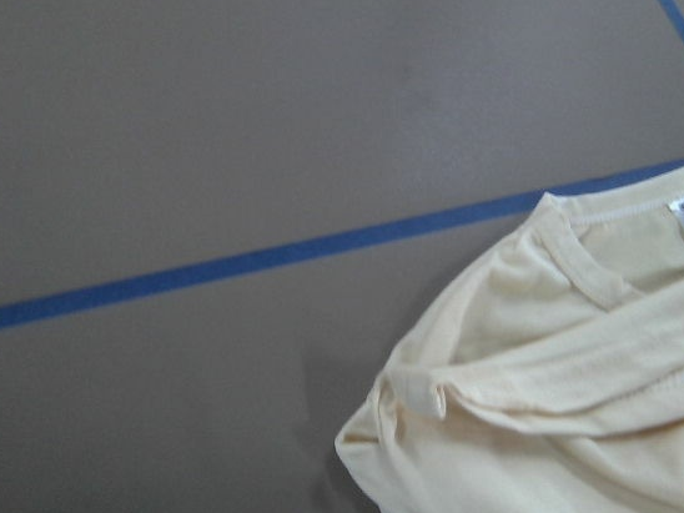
1. Let me know the depth of point (675,353).
1) 14.1cm
2) 44.3cm
3) 8.0cm
4) 25.0cm
4)
2. Say whether point (677,230) is located less than 20cm from the camera that shot this.
1) Yes
2) No
2)
3. What's the depth of point (70,273) in this frame?
1) 40.7cm
2) 66.3cm
3) 15.4cm
4) 25.0cm
4)
4. Which sits in front relative to the camera, point (567,412) or point (421,142)?
1) point (421,142)
2) point (567,412)
2)
5. Under 66cm from the camera, point (343,44)?
1) Yes
2) No
1)
6. Can you tell how far point (14,286) is from the camera?
1) 53.5cm
2) 24.6cm
2)
